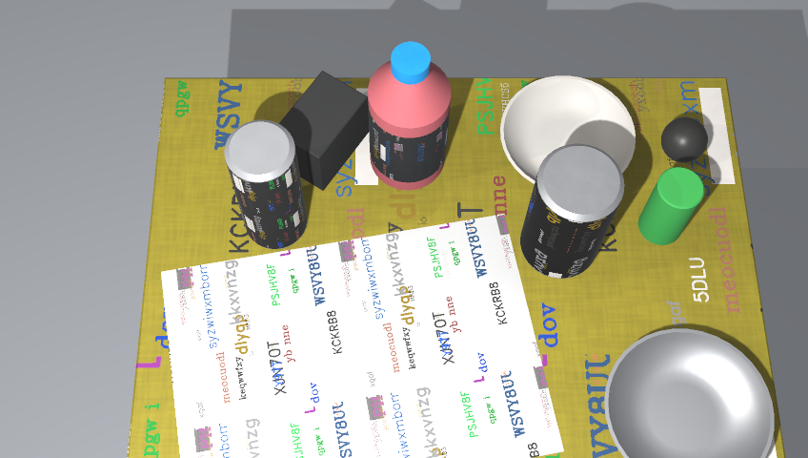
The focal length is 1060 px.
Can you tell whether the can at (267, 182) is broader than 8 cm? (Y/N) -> N.
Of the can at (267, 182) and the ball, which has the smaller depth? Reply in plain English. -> The can is in front.
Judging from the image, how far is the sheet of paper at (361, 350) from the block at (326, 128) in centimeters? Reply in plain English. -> My estimate is 18.6 cm.
